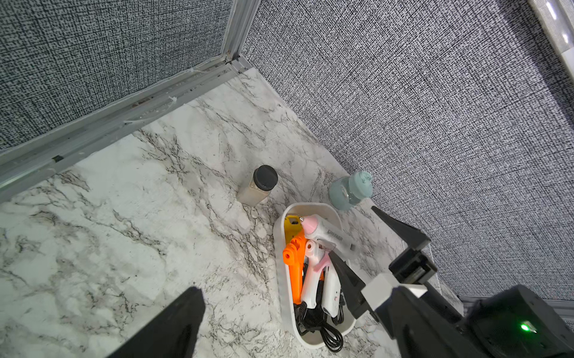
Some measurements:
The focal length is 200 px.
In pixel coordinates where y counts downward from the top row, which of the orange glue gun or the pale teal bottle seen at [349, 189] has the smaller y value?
the pale teal bottle
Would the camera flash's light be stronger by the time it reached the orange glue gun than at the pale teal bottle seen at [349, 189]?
yes
